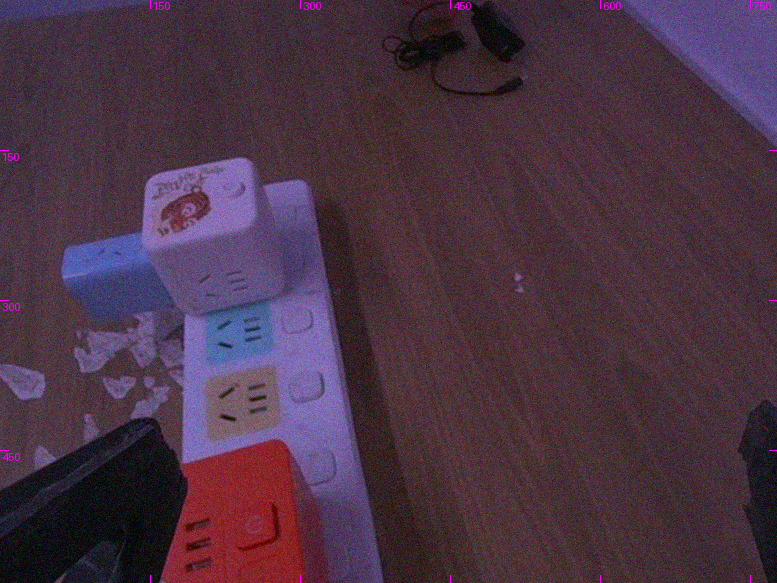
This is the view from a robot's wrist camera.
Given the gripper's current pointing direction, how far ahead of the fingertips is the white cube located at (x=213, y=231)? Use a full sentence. Along where the gripper points, the separation between its tips and the white cube located at (x=213, y=231) is 187 millimeters.
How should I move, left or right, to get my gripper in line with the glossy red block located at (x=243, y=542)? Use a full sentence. To center on the glossy red block located at (x=243, y=542), the arm must translate left.
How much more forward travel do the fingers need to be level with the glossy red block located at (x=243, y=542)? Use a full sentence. The gripper's remaining advance to be level with the glossy red block located at (x=243, y=542) is 59 millimeters.
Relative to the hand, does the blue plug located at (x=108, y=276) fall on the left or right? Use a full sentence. Relative to the gripper, the blue plug located at (x=108, y=276) is on the left.
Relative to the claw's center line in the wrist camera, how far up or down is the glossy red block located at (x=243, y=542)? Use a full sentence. The gripper's vertical error to the glossy red block located at (x=243, y=542), expressed in its own frame, is 99 millimeters down.
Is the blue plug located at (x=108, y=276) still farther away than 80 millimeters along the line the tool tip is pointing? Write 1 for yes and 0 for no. 1
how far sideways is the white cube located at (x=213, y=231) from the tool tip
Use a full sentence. The left/right displacement of the white cube located at (x=213, y=231) relative to the tool tip is 118 millimeters left.
